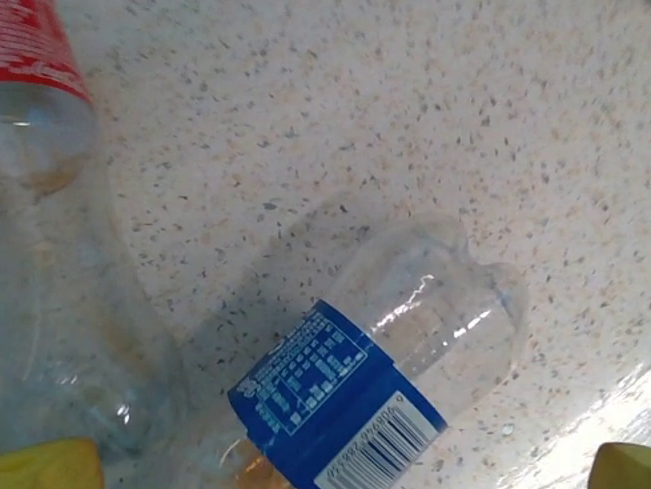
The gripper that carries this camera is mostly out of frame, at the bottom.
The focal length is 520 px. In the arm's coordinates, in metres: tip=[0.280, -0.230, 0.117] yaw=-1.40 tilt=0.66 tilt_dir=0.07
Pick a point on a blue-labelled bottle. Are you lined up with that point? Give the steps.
Blue-labelled bottle: pixel (344, 407)
Spot straight below the gripper: (331, 440)
Gap right in the picture ≈ 0.004 m
Gap up in the picture ≈ 0.009 m
Picture right, in the arm's axes = (cos(yaw), sin(yaw)) = (cos(-1.40), sin(-1.40)) = (0.170, -0.985)
Picture up, in the arm's axes = (-sin(yaw), cos(yaw)) = (0.985, 0.170)
Move = gap right × picture right + gap up × picture up = 0.004 × (0.170, -0.985) + 0.009 × (0.985, 0.170) = (0.010, -0.002) m
Goal = tip + move = (0.280, -0.230) + (0.010, -0.002) = (0.290, -0.232) m
Length of the move = √(0.010² + (-0.002)²) = 0.010 m
Lined up (within 0.02 m)? 0.010 < 0.02, so yes
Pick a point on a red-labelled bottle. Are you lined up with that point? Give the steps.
Red-labelled bottle: pixel (3, 160)
Spot straight below the gripper: (331, 440)
Gap right in the picture ≈ -0.099 m
Gap up in the picture ≈ 0.080 m
Picture right, in the arm's axes = (cos(yaw), sin(yaw)) = (cos(-1.40), sin(-1.40)) = (0.170, -0.985)
Picture up, in the arm's axes = (-sin(yaw), cos(yaw)) = (0.985, 0.170)
Move = gap right × picture right + gap up × picture up = -0.099 × (0.170, -0.985) + 0.080 × (0.985, 0.170) = (0.062, 0.111) m
Goal = tip + move = (0.280, -0.230) + (0.062, 0.111) = (0.342, -0.119) m
Length of the move = √(0.062² + 0.111²) = 0.127 m
Lined up (within 0.02 m)? 0.127 ≥ 0.02, so no
